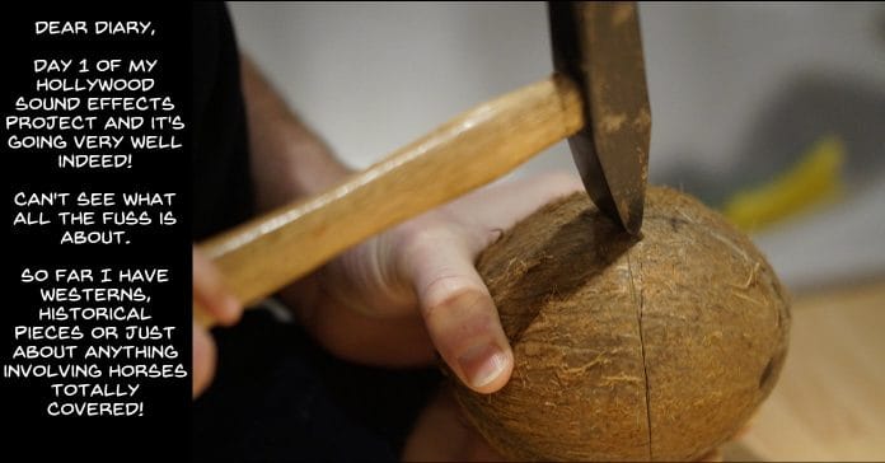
How much farther from the viewer is the spot at pixel (265, 134) than the spot at pixel (552, 393) (cm)? 23.0 cm
Estimate depth: the spot at pixel (191, 294). [cm] 55.1 cm
Which of the two, the wooden hammer handle at (393, 190) or the spot at pixel (261, 152), is further from the camera? the spot at pixel (261, 152)
Could you work out the distance between the spot at pixel (265, 134) and the wooden hammer handle at (393, 190) (cm)? 28.6 cm
